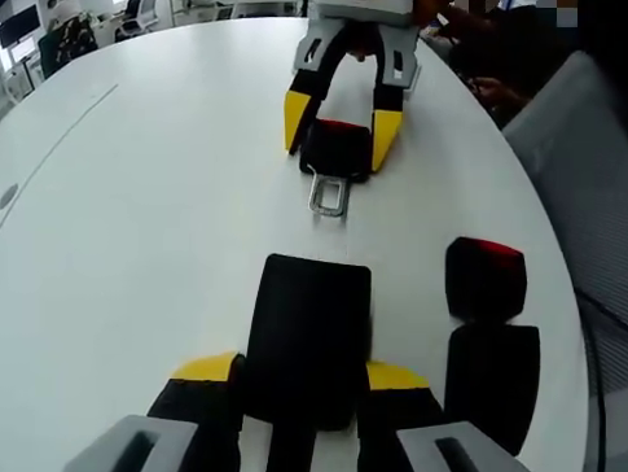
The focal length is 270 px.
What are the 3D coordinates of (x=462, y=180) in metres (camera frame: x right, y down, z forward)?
(0.129, -0.046, 0.209)

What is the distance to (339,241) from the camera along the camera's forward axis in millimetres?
164

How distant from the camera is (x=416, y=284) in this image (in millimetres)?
152

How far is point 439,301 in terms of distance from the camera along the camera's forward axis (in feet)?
0.483

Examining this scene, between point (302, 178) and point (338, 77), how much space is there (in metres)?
0.200

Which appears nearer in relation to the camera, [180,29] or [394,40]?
[394,40]

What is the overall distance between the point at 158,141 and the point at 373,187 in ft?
0.615

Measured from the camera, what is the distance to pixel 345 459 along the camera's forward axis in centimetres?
9.7

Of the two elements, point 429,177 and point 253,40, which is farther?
point 253,40

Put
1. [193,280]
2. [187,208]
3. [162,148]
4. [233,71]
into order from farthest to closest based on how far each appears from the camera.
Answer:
[233,71] → [162,148] → [187,208] → [193,280]

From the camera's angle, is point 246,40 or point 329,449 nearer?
point 329,449

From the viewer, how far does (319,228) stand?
16.8 centimetres

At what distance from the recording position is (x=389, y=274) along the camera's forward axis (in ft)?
0.508

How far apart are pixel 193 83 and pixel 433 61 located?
1.401ft

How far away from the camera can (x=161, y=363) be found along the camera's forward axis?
113 mm

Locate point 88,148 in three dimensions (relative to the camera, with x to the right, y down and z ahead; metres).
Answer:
(-0.227, -0.088, 0.198)

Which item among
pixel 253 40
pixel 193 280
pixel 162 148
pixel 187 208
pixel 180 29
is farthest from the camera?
pixel 180 29

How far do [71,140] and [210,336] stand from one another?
0.933 feet

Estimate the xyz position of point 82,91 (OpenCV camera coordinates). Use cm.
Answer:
(-39.5, -24.9, 29.5)

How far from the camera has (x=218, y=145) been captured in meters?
0.205

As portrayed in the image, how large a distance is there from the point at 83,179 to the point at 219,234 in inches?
6.04

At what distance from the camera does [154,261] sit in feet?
0.472
